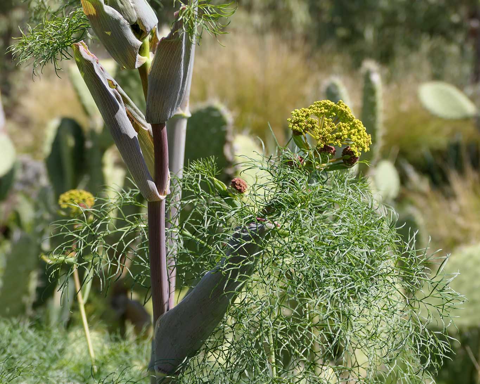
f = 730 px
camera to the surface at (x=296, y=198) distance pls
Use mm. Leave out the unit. 927
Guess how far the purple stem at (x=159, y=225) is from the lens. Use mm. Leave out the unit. 936
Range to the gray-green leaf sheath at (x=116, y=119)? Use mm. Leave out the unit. 898
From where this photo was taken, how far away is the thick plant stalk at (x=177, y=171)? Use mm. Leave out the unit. 1049
